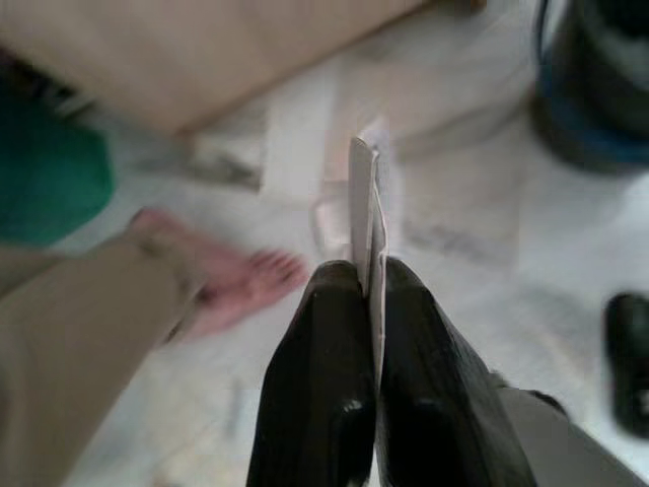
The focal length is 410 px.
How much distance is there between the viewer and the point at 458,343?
64 mm

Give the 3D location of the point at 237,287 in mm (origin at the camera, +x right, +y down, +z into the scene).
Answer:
(-137, 65, 627)

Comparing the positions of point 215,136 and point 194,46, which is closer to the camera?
point 194,46

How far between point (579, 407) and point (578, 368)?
0.051m

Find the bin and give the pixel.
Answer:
(598, 91)

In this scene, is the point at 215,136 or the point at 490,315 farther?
the point at 215,136

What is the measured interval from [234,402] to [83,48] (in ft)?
1.751

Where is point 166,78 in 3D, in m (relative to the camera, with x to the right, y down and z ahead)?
(-0.206, -0.214, 0.525)

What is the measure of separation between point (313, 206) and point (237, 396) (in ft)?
1.096

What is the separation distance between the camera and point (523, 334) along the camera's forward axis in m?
0.582

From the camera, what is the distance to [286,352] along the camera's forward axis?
0.065m

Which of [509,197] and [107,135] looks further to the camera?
[107,135]

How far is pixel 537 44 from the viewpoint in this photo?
1.518 feet

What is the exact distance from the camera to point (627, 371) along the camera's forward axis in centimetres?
54.5

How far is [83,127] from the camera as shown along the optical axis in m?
0.851

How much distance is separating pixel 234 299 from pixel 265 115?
339 mm

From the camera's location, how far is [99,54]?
1.473ft

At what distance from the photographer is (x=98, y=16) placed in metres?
0.408
